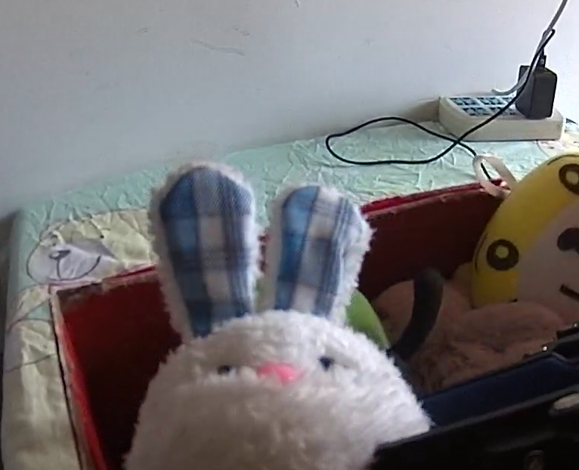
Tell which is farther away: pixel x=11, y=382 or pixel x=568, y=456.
pixel x=11, y=382
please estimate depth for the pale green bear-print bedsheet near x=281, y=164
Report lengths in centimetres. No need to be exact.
approx. 64 cm
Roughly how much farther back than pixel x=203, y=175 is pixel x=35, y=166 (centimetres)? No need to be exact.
approx. 43 cm
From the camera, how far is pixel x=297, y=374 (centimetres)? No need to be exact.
approx. 12 cm
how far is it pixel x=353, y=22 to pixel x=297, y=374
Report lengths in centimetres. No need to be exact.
approx. 62 cm
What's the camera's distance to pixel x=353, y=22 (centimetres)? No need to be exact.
approx. 66 cm
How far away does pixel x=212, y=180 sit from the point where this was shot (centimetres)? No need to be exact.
approx. 16 cm
